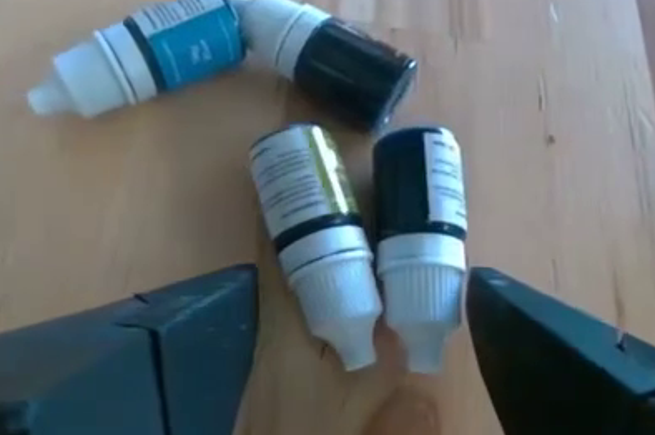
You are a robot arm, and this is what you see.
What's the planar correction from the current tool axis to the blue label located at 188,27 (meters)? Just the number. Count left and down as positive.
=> (0.040, -0.049)
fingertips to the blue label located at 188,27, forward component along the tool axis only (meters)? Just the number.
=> 0.030
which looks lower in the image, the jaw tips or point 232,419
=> point 232,419
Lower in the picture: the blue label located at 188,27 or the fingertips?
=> the fingertips
